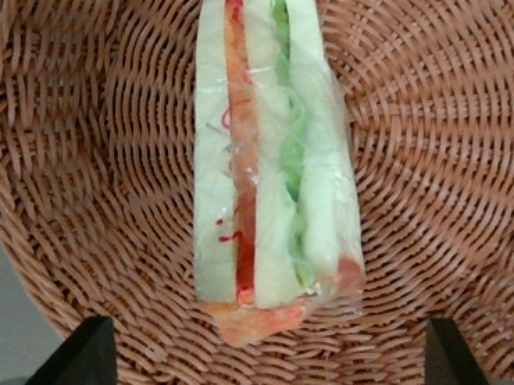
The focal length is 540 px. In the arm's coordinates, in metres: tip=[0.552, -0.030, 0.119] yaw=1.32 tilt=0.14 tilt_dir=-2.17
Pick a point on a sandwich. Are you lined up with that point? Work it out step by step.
Sandwich: at (270, 161)
Spot straight below the gripper: (275, 327)
Gap right in the image ≈ -0.004 m
Gap up in the image ≈ 0.048 m
Image right, in the arm's axes = (cos(yaw), sin(yaw)) = (cos(1.32), sin(1.32)) = (0.248, 0.969)
Image up, in the arm's axes = (-sin(yaw), cos(yaw)) = (-0.969, 0.248)
Move = gap right * image right + gap up * image up = -0.004 * (0.248, 0.969) + 0.048 * (-0.969, 0.248) = (-0.048, 0.008) m
Goal = tip + move = (0.552, -0.030) + (-0.048, 0.008) = (0.504, -0.022) m
Length of the move = sqrt((-0.048)^2 + 0.008^2) = 0.049 m
Lined up (within 0.02 m)? 0.049 >= 0.02, so no
